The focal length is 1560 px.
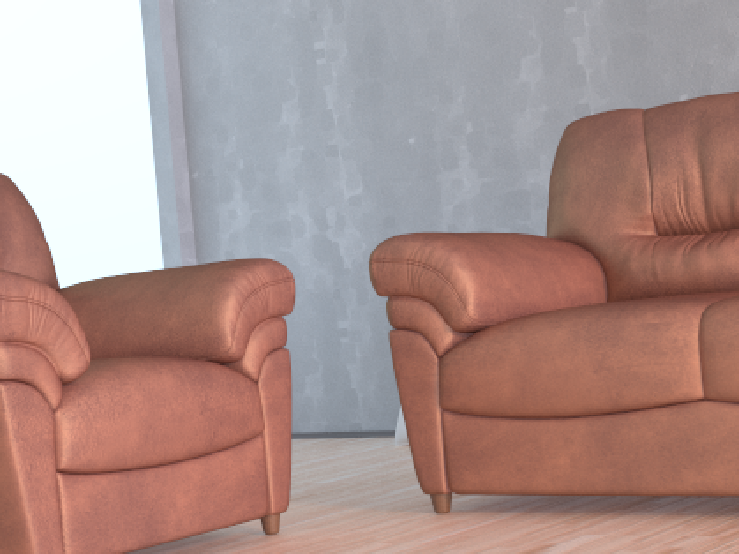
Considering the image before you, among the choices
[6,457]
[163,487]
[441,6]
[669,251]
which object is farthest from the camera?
[441,6]

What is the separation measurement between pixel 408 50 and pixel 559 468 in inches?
103

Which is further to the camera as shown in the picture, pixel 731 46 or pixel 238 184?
pixel 238 184

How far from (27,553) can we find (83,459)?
0.69ft

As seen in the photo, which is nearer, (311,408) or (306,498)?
(306,498)

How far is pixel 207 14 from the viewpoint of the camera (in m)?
6.22

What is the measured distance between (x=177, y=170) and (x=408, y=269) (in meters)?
2.83

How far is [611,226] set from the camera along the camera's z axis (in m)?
4.06

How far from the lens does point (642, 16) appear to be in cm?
514

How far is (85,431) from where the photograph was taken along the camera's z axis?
9.77ft

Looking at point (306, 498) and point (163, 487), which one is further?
point (306, 498)

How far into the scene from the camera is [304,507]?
3936mm

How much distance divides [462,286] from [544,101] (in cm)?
198

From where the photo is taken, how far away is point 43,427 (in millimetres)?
2911

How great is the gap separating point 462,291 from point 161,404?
761 mm

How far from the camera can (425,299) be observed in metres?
3.58

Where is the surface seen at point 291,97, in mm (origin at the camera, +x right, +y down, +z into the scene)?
(-297, -680, 5989)

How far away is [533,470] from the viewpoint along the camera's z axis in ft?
11.3

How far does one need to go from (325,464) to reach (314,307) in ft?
3.72

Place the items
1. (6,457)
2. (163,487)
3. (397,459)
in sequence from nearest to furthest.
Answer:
(6,457) → (163,487) → (397,459)

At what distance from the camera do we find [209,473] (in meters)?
3.29

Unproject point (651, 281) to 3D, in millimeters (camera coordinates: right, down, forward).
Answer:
(697, 12, 3891)

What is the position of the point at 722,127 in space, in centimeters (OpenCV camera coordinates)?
(88, -37, 395)
